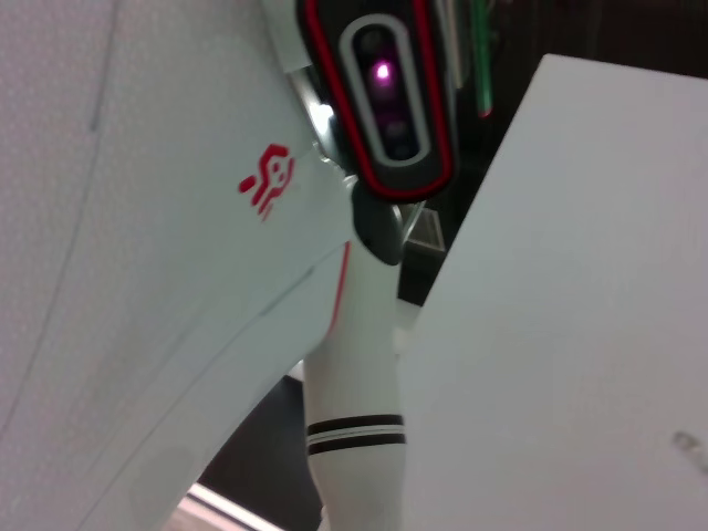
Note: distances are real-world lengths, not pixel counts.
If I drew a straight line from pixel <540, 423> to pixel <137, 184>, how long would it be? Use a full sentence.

As the crow flies, pixel <540, 423> to pixel <137, 184> is 664mm.

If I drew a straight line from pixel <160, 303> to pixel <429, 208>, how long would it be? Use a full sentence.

As the crow flies, pixel <160, 303> to pixel <429, 208> is 3969mm.

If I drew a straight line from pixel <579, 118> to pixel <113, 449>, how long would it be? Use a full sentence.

As the crow flies, pixel <579, 118> to pixel <113, 449> is 836mm.

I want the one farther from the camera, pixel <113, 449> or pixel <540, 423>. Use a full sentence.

Of the pair pixel <113, 449> and pixel <540, 423>, the one farther out is pixel <540, 423>.

